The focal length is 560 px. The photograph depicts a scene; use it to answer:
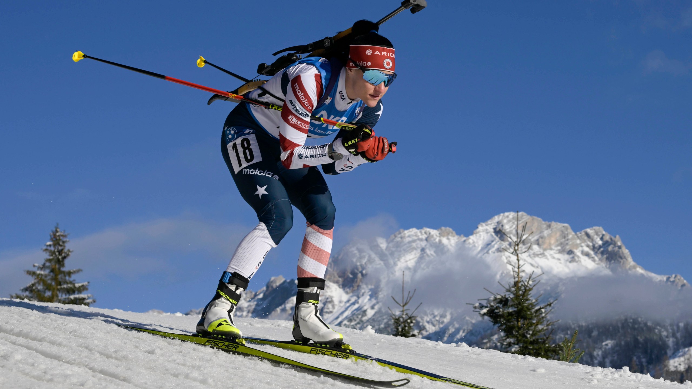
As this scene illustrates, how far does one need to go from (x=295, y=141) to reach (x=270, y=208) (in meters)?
0.48

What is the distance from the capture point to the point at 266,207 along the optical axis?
3.82 m

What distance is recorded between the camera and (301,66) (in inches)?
153

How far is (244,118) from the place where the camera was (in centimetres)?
423

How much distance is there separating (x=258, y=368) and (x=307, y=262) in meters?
1.24

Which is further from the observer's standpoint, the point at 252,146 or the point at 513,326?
the point at 513,326

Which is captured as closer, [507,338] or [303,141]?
[303,141]

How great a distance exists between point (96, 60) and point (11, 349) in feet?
8.12

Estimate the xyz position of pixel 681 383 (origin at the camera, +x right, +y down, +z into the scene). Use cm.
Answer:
(301, 169, 503)

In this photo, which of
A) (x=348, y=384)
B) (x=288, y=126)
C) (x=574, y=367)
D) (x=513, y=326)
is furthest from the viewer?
(x=513, y=326)

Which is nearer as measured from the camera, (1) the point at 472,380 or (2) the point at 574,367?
(1) the point at 472,380

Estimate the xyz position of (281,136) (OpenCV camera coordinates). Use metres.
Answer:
(-0.44, -0.40, 3.83)

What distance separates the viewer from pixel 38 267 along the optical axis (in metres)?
26.4

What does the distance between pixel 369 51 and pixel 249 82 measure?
38.5 inches

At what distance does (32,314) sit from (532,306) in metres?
12.4

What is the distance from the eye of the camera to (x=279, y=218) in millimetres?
3795

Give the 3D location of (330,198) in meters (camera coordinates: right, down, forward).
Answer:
(-0.11, 0.03, 4.17)

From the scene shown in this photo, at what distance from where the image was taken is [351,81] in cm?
397

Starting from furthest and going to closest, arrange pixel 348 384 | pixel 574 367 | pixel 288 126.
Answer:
1. pixel 574 367
2. pixel 288 126
3. pixel 348 384

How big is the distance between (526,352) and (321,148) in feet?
38.7

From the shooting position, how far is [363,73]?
12.8 feet

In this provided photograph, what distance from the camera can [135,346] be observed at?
3061mm

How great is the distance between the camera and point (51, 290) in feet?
84.4
